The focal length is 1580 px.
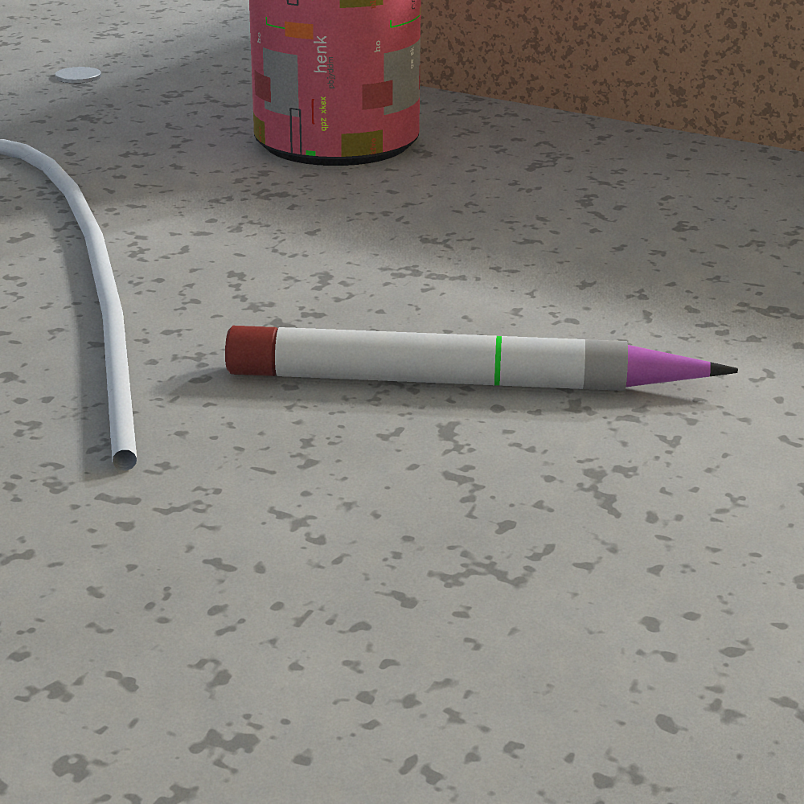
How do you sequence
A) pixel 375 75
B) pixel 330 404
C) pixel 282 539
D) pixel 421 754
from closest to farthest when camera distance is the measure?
1. pixel 421 754
2. pixel 282 539
3. pixel 330 404
4. pixel 375 75

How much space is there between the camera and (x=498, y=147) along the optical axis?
63.1 centimetres

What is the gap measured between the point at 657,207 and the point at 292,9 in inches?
6.00

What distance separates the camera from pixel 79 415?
42.3cm

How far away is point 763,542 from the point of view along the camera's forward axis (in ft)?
1.209

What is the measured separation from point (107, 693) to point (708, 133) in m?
0.414

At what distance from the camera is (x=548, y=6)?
66.1 centimetres

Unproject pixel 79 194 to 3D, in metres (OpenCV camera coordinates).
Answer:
(-0.115, -0.074, 0.561)

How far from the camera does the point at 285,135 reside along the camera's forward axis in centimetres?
60.5

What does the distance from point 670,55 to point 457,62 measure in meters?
0.100

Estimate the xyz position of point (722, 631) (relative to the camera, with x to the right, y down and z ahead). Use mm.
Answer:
(68, 49, 336)

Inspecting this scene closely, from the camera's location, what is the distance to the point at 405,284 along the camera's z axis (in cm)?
50.5

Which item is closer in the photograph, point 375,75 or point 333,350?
point 333,350

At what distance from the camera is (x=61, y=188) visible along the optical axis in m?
0.573

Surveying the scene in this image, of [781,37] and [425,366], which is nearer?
[425,366]

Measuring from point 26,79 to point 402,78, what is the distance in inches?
8.07

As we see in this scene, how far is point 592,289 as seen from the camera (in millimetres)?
502
